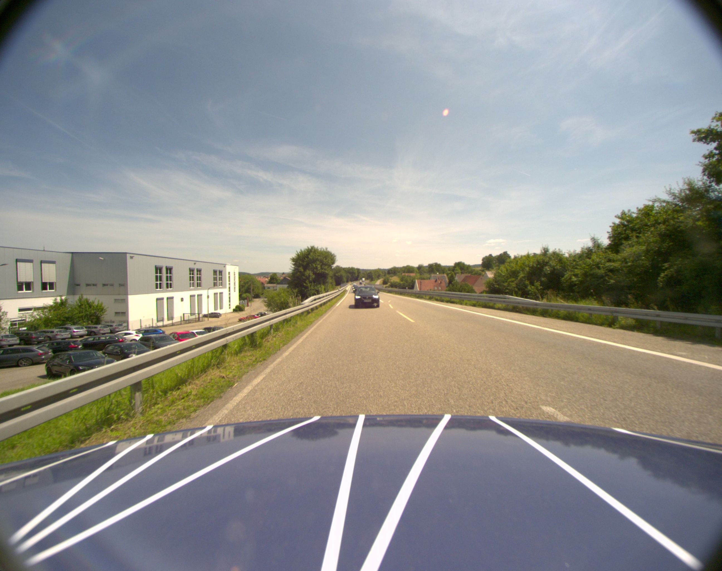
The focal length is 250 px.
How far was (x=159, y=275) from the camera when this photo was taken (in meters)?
55.0

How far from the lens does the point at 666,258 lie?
1170 cm

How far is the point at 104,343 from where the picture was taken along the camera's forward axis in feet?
80.2

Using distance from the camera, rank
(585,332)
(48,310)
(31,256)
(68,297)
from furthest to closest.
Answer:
(68,297) > (31,256) > (48,310) > (585,332)

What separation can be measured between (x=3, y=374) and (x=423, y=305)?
2895 centimetres

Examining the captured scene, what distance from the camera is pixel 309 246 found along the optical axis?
47.1 meters

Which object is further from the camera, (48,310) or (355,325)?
(48,310)

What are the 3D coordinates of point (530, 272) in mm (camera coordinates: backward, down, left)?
(-25209, -1570, -16671)

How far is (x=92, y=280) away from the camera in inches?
1871

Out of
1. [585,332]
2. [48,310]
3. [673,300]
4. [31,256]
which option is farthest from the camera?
[31,256]

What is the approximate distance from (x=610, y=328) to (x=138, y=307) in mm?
66714

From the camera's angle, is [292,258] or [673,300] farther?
[292,258]

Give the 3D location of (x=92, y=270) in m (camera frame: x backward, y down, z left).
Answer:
(-47.38, -3.26, 50.50)

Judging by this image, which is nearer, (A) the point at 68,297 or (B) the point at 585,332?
(B) the point at 585,332

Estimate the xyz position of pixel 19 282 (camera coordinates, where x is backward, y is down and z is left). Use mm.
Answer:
(-39627, -937, 53533)

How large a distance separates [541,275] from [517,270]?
4.13 metres

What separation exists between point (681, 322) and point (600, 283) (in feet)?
32.7

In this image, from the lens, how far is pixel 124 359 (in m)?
17.5

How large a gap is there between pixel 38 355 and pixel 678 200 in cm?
3976

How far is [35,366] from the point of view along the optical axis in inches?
740

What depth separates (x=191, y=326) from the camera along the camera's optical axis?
4932 cm

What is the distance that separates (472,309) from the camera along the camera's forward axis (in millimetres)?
16629

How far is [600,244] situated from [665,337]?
47.0ft
